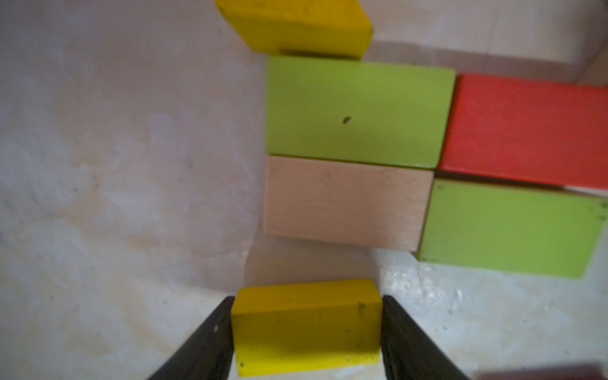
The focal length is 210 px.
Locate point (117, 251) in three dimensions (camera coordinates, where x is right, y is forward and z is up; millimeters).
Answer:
(-94, 106, -29)

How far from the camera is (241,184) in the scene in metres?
0.094

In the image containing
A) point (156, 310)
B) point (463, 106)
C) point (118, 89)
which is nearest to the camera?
point (463, 106)

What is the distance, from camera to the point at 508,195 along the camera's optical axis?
7.3cm

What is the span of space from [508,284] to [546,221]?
0.123ft

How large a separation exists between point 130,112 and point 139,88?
1.1 centimetres

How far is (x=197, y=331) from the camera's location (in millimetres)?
73

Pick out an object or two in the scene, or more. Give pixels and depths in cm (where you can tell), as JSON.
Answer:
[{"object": "yellow wedge", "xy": [296, 27], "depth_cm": 5.7}, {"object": "yellow block", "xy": [305, 328]}]

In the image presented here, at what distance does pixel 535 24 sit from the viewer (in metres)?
0.075

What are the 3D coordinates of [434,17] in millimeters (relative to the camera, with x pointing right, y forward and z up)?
(45, 76, 57)

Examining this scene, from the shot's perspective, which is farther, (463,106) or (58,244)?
(58,244)

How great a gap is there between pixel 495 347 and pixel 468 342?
1.3 centimetres

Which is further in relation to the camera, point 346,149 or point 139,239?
point 139,239

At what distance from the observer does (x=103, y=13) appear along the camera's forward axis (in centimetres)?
8.3

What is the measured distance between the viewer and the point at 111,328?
0.381 ft

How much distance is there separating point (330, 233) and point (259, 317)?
0.039 metres

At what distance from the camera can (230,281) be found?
0.344 feet

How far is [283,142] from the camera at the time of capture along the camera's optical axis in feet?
0.244
